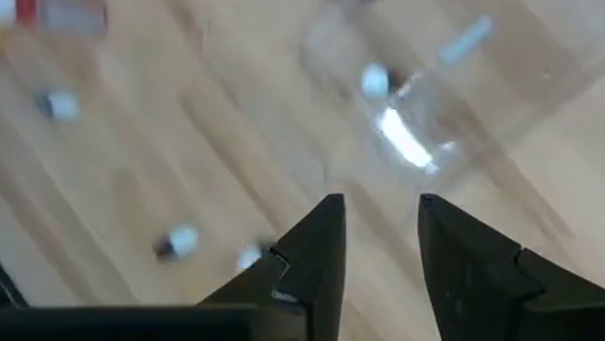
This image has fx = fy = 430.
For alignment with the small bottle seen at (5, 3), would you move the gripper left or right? Left
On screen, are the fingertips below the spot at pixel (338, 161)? Yep
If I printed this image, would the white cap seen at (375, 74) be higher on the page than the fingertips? Yep
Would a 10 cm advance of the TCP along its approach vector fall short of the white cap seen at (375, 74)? Yep
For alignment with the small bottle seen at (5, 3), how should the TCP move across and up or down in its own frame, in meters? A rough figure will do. 0.27 m left, then 0.04 m up
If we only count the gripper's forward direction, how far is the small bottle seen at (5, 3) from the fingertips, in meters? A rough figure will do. 0.24 m
